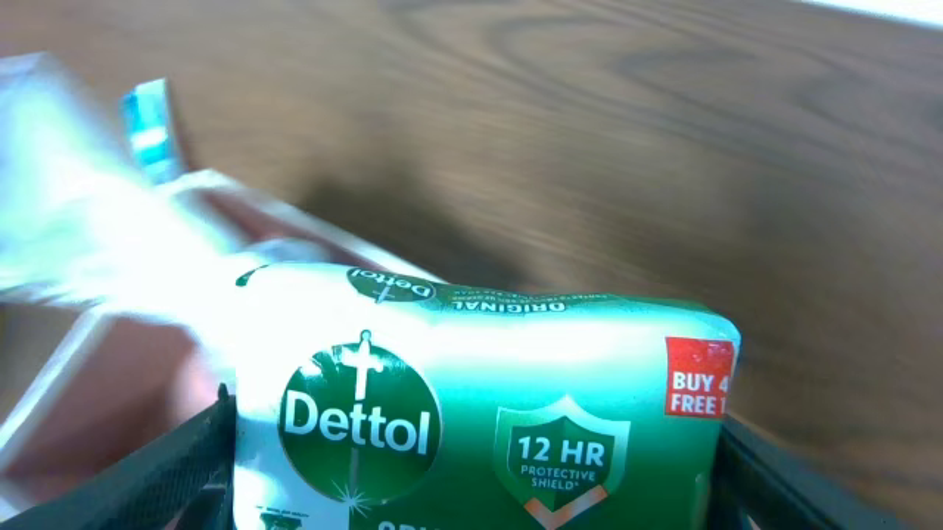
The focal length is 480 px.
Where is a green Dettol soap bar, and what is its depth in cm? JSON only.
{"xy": [457, 407], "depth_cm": 7.3}
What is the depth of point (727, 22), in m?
0.38
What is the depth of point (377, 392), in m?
0.07
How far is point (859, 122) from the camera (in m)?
0.34
